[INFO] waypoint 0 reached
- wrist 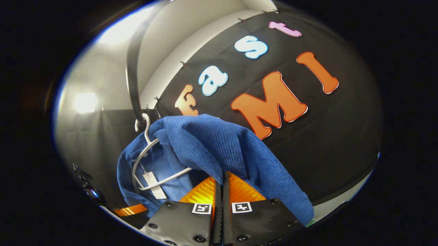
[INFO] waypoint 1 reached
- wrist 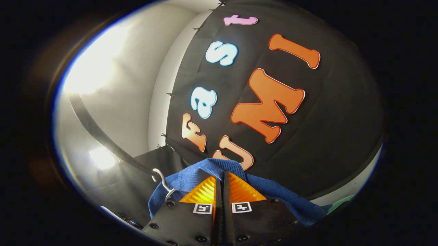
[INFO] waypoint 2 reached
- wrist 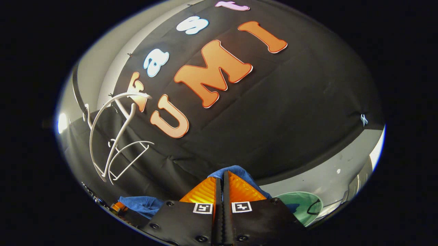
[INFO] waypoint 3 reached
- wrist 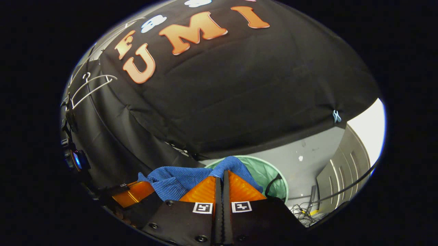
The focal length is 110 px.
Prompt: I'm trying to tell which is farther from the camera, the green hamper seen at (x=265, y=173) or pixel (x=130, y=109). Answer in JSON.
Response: {"answer": "pixel (x=130, y=109)"}

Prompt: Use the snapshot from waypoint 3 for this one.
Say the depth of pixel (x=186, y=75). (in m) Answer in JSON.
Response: {"answer_m": 0.617}

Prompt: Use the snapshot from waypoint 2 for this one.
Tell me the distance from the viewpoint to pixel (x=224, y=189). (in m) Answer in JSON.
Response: {"answer_m": 0.095}

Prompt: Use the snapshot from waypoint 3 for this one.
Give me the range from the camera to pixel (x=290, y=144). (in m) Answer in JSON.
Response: {"answer_m": 0.947}

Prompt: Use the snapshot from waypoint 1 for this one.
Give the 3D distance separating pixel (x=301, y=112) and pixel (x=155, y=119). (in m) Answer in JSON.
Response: {"answer_m": 1.414}

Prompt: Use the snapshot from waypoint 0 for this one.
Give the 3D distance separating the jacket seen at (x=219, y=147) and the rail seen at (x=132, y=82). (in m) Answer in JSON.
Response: {"answer_m": 0.190}

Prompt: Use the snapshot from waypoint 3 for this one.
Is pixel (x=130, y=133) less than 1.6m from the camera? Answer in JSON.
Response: {"answer": true}

